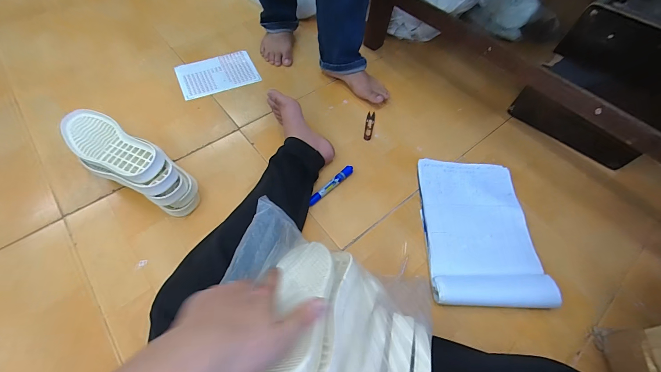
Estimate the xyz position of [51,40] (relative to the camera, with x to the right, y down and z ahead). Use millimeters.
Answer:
(-863, -451, 888)

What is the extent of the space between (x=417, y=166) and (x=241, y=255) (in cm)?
45.0

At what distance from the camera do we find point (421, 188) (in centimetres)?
65.3

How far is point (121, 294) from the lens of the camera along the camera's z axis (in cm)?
51.7

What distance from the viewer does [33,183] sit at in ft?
2.057

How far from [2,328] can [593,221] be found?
44.74 inches

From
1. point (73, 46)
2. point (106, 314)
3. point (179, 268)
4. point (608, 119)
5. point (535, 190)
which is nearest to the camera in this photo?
point (179, 268)

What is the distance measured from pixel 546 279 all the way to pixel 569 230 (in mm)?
167

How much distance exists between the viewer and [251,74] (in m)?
0.820

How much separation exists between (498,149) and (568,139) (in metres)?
0.174

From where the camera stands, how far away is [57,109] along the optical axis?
0.712 meters

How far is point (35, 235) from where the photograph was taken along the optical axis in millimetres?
553

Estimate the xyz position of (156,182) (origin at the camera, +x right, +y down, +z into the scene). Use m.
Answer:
(-0.324, -0.006, 0.534)

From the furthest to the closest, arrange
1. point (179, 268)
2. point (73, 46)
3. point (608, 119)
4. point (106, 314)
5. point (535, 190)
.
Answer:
1. point (73, 46)
2. point (535, 190)
3. point (608, 119)
4. point (106, 314)
5. point (179, 268)

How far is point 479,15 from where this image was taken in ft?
3.199

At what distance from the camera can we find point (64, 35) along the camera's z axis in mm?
901

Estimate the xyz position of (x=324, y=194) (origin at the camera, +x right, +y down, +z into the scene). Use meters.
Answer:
(-0.014, 0.018, 0.626)

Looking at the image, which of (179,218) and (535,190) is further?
(535,190)

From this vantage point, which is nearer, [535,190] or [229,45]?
[535,190]

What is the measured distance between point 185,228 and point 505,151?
780 mm

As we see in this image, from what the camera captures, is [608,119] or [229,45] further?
[229,45]

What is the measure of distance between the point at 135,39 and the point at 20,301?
773 millimetres

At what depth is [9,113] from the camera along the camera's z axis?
0.703m
